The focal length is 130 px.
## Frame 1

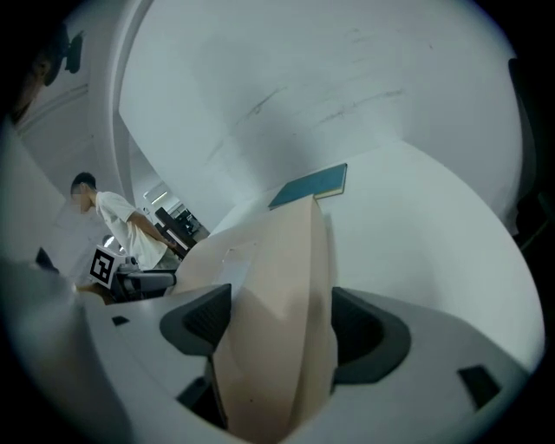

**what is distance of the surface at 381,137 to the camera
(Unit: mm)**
292

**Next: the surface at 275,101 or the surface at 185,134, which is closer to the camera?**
surface at 275,101

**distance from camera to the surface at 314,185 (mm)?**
332

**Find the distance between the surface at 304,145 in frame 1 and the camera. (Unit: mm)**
401

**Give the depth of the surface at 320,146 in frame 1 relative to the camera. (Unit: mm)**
387

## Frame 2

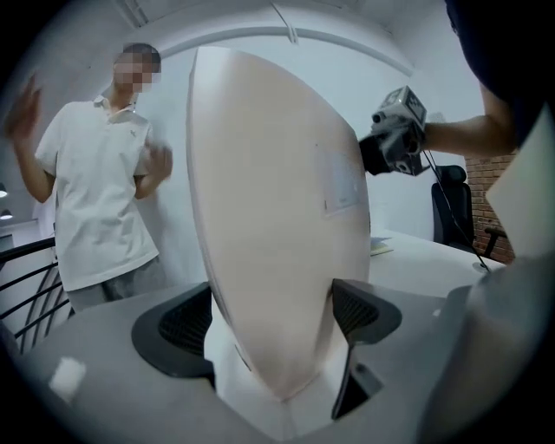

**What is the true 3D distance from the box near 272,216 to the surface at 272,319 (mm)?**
83

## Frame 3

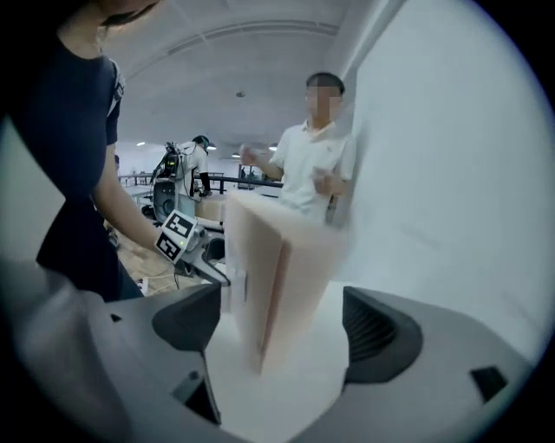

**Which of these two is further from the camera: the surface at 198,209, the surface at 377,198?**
surface at 198,209

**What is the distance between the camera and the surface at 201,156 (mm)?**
1236

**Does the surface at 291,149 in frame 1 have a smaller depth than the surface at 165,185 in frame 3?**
yep

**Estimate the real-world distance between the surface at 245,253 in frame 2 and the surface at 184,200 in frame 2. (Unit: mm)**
577

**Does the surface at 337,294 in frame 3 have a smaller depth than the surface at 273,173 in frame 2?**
nope

